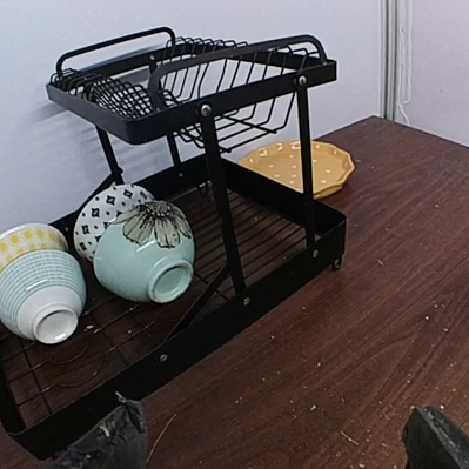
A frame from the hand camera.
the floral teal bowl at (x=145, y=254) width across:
10.2 cm
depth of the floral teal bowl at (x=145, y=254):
36.5 cm
